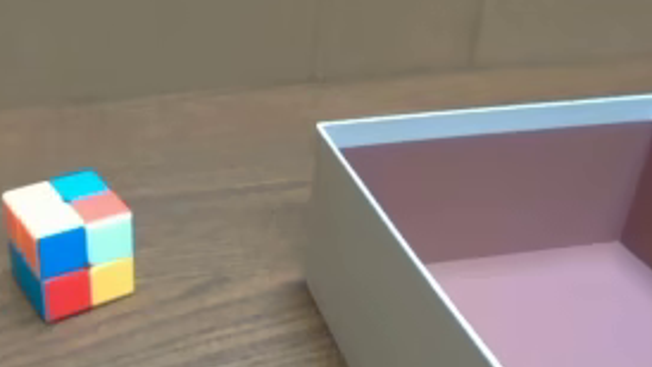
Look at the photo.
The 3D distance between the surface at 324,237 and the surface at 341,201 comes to 3.3 centimetres.
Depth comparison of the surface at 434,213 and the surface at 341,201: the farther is the surface at 434,213.
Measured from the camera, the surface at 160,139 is 54.1 centimetres away.
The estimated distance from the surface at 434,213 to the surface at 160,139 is 21.7 centimetres.
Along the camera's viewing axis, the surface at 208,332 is 37.0 centimetres out.
